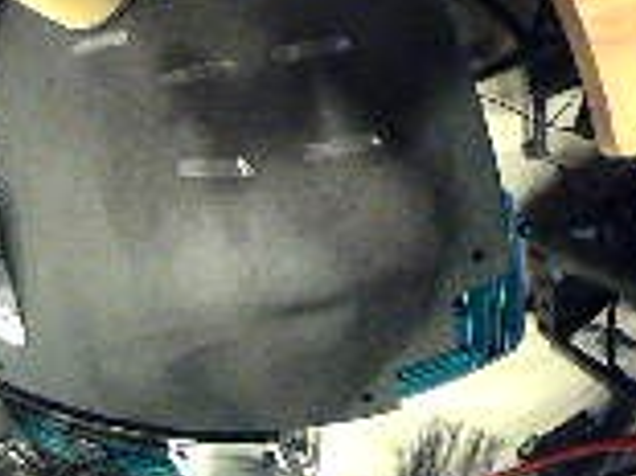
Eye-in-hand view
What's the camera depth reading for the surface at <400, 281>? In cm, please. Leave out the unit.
21.2
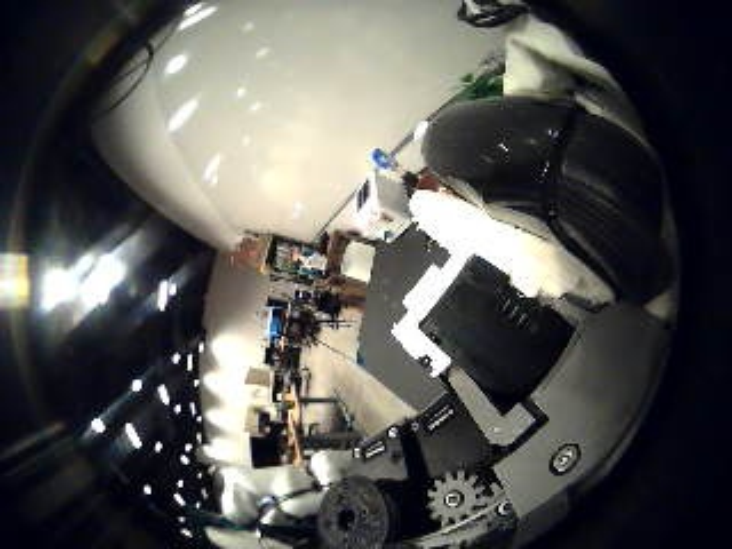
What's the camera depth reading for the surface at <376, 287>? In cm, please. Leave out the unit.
78.3
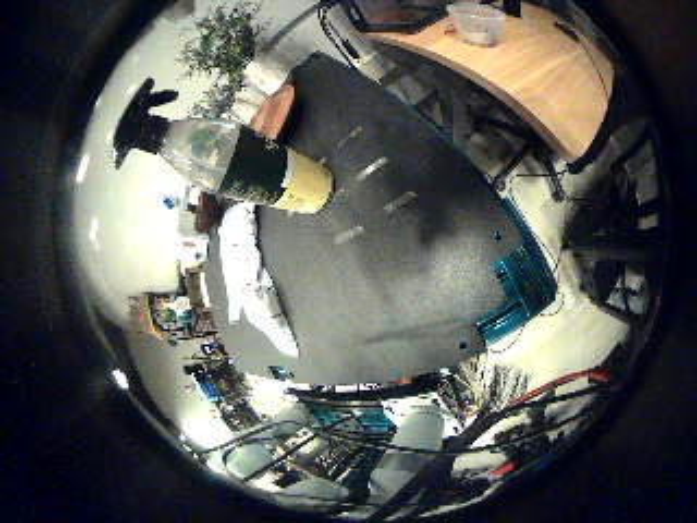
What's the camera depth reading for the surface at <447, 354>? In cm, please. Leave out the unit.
14.9
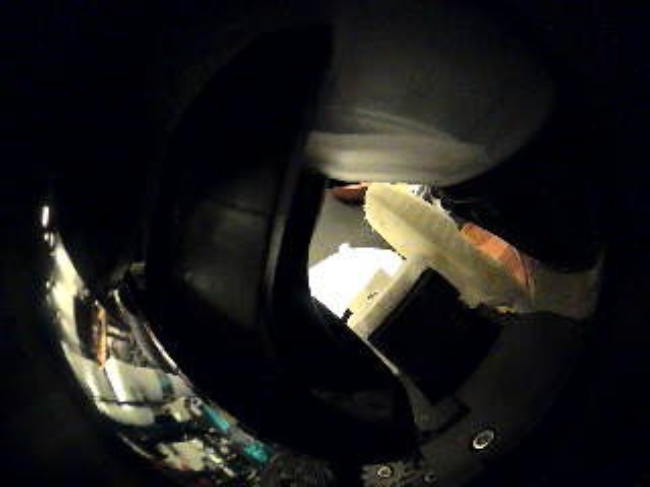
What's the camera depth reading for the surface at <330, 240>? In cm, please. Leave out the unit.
40.9
